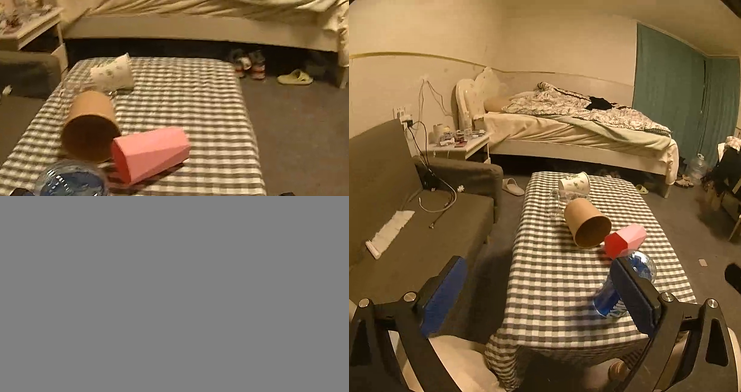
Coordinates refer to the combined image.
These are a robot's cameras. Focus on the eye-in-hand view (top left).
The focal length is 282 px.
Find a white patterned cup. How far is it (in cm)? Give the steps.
Pixel: (112, 73)
Edges: (89, 78), (132, 71)
Apparent size = √((132 - 89)² + (78 - 71)²) = 44 px
Actual size ≈ 8.7 cm
Distance from the camera = focal length × actual size / apparent size = 282 × 8.7 / 44 = 55.8 cm
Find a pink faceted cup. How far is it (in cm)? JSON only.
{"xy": [151, 154], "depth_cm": 35.7}
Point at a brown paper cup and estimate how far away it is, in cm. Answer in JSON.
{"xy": [90, 131], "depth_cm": 44.1}
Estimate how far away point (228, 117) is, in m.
0.496
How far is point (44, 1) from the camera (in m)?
1.599
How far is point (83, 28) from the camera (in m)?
1.628
